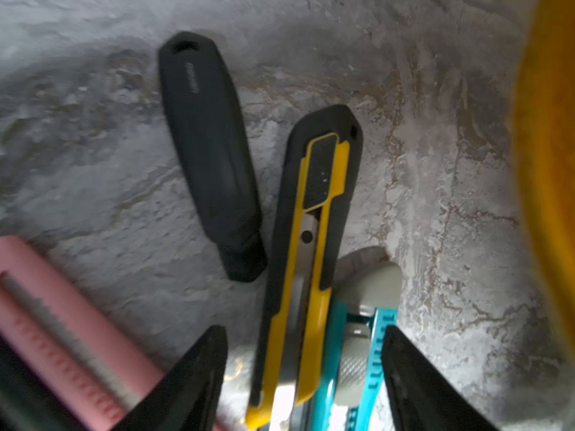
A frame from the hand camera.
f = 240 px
In camera coordinates, the teal knife at (x=357, y=354) has a depth of 10.8 centimetres.
In camera coordinates, the yellow-and-black art knife at (x=312, y=209) has a depth of 10.5 centimetres.
From the camera's viewpoint, the farther of the spot at pixel (x=489, y=380) and the spot at pixel (x=228, y=163) is the spot at pixel (x=489, y=380).
The distance of the yellow-and-black art knife at (x=312, y=209) from the pink knife at (x=50, y=318) is about 11.7 centimetres.
The depth at the spot at pixel (x=302, y=352) is 10.5 centimetres.
Seen from the camera, the black knife at (x=207, y=149) lies at a depth of 10.6 centimetres.
